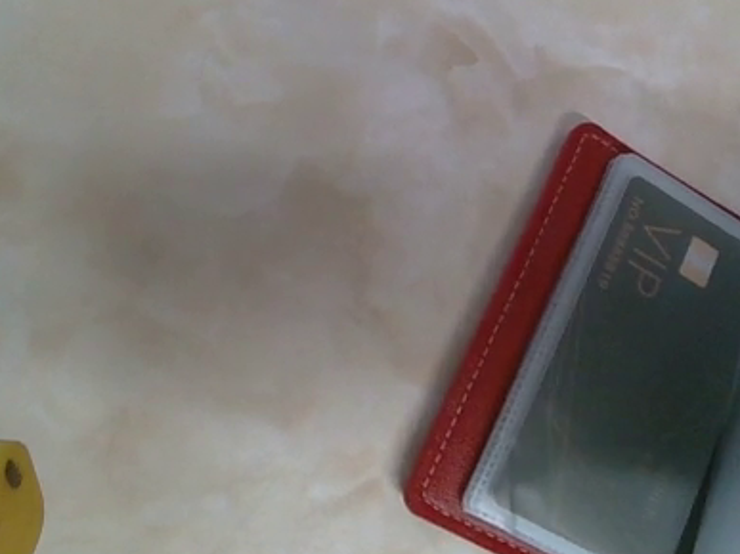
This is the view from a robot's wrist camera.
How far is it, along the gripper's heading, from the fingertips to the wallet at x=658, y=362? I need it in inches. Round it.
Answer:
Roughly 3 inches.
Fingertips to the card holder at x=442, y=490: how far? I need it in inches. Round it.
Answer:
Roughly 3 inches.
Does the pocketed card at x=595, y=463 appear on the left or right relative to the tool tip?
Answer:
Right.
